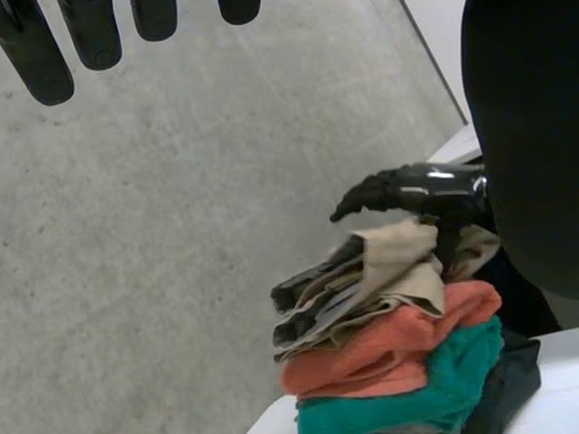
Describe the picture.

A black robotic hand is at a pile of beige, dark, orange and green fabrics above a grey floor, with more black fingers at the top edge.

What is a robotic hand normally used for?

It is used for gripping and moving objects.

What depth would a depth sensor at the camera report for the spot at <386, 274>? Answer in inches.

20.1

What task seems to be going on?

A robot seems to be handling or sorting a pile of fabric items.

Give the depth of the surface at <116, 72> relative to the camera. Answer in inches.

36.7

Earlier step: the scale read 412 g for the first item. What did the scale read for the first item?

412 g

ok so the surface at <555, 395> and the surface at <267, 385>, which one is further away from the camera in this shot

surface at <267, 385>

